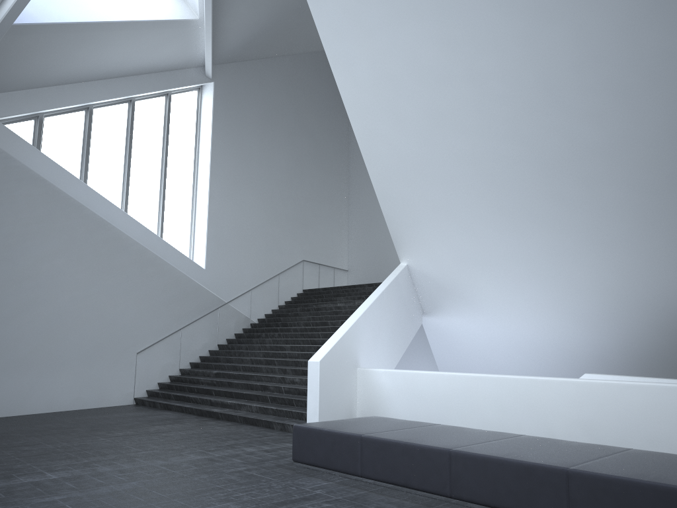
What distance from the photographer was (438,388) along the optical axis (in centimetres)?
1027

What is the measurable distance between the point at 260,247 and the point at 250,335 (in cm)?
337

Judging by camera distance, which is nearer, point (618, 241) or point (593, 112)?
point (593, 112)

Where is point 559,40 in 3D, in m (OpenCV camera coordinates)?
(3.12, -3.01, 8.26)

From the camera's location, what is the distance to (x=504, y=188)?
36.7 feet

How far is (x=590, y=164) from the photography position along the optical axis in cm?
950

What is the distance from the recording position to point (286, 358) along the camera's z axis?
14642 millimetres

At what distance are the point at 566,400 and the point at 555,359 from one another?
623 centimetres

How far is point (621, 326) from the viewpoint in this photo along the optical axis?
471 inches

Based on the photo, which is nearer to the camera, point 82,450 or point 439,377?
point 82,450

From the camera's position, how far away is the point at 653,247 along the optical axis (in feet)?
32.6

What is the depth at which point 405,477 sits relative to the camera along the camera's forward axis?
586cm

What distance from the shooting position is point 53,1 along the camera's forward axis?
465 inches

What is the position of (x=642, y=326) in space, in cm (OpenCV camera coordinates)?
(600, 143, 1156)

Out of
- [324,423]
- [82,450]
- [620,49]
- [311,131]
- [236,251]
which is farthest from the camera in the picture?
[311,131]

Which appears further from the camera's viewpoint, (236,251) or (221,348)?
(236,251)

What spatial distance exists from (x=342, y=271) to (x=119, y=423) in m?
14.1

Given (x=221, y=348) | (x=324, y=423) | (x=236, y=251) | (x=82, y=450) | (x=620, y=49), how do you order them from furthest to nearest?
(x=236, y=251), (x=221, y=348), (x=82, y=450), (x=620, y=49), (x=324, y=423)

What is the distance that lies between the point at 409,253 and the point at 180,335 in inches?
265

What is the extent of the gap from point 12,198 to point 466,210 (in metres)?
9.61

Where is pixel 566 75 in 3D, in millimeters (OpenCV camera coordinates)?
(3351, -2614, 8601)

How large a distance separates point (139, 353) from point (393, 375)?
7326mm

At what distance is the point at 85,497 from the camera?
5840mm
